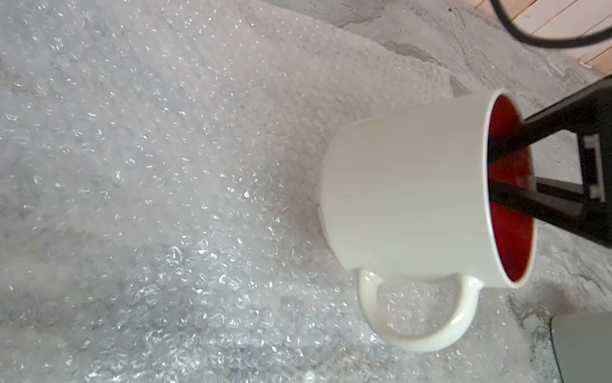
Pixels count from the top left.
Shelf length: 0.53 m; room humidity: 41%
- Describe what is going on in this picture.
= A black gripper reaches into a white mug with a handle. The mug is over a sheet of clear bubble wrap spread on a grey marbled surface. A dark cable shows in the top right corner, and part of a grey object is at the bottom right.
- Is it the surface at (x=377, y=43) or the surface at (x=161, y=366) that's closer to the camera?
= surface at (x=161, y=366)
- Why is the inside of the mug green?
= The inside of the mug is red, not green.
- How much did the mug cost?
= I can't tell from the photo.
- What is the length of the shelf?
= The shelf is 0.53 m long.
